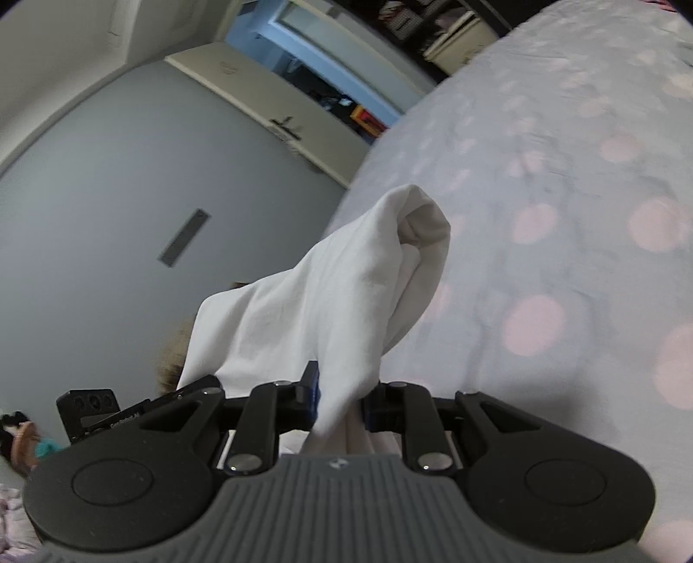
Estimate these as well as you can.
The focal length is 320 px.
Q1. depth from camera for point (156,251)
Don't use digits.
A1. One hundred sixty-nine centimetres.

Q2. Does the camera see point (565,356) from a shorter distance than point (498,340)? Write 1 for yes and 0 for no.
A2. 1

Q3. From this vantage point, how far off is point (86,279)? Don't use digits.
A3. One hundred forty-one centimetres.

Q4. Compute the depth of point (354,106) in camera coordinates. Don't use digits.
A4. Three hundred ninety-eight centimetres.

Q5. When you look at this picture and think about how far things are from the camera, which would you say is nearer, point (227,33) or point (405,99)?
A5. Point (227,33).

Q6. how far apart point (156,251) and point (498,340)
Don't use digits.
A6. One hundred eighty-eight centimetres.

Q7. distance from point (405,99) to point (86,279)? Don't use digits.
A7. Three hundred sixty-four centimetres.

